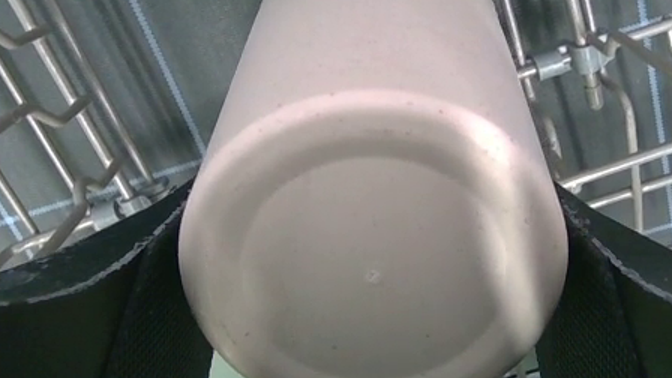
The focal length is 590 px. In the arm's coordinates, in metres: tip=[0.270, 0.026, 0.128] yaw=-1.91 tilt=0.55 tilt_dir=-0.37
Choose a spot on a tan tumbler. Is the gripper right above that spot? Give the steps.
Tan tumbler: pixel (371, 230)
Where the gripper would land: (376, 179)
Offset right in the image: about -0.001 m
Offset up in the image: about 0.018 m (measured in the arm's xy plane; from this camera angle, the point appears below the landing spot)
Image right, in the arm's axes = (cos(yaw), sin(yaw)) = (cos(-1.91), sin(-1.91)) = (-0.333, -0.943)
Image up, in the arm's axes = (-sin(yaw), cos(yaw)) = (0.943, -0.333)
Move = offset right * image right + offset up * image up = -0.001 * (-0.333, -0.943) + 0.018 * (0.943, -0.333) = (0.017, -0.005) m
Target = tip + move = (0.270, 0.026) + (0.017, -0.005) = (0.287, 0.021) m
Distance to move = sqrt(0.017^2 + (-0.005)^2) = 0.018 m
Lined up (within 0.02 m)? 0.018 < 0.02, so yes
